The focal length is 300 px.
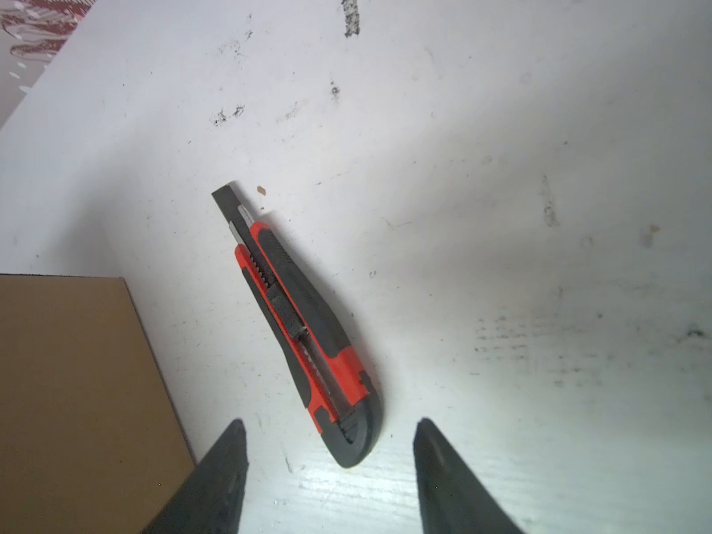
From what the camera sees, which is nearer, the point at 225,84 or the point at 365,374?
the point at 365,374

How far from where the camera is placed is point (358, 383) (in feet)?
0.49

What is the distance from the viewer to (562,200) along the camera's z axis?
132mm

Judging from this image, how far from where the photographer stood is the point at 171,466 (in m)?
0.20

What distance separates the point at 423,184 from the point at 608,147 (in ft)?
0.24

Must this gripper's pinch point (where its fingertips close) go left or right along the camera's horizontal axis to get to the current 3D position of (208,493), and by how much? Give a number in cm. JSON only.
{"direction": "left", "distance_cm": 2.4}

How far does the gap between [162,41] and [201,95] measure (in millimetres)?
92

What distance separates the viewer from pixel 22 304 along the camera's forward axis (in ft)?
0.66

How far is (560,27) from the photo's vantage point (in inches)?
5.29

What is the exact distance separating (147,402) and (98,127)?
0.30 m

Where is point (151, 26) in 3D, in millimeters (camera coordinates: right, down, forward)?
(-204, -224, 278)

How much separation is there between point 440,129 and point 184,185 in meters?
0.21

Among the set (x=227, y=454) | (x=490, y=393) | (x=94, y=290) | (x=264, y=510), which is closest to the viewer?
(x=227, y=454)

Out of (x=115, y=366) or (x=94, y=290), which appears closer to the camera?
(x=115, y=366)

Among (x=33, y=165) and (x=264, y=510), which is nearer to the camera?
(x=264, y=510)

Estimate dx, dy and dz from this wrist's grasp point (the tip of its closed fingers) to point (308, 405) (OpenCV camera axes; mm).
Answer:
(-18, 21, 68)

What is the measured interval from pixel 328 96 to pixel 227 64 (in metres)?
0.11

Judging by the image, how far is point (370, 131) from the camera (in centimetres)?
17.0

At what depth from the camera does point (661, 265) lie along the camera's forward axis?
0.388ft

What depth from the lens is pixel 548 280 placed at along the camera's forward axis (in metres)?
0.13

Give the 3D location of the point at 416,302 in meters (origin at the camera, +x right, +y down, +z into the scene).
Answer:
(0.030, 0.017, 0.155)

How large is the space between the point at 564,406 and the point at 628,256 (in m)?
0.06

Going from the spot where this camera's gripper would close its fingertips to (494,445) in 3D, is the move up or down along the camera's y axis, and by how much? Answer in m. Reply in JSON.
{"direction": "down", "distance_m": 0.024}

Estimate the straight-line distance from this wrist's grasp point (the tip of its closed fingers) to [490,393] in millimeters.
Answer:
81

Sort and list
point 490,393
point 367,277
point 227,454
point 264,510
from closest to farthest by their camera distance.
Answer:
point 227,454 → point 490,393 → point 367,277 → point 264,510

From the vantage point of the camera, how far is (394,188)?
163 mm

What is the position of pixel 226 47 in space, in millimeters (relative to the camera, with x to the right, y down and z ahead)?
(-103, -163, 227)
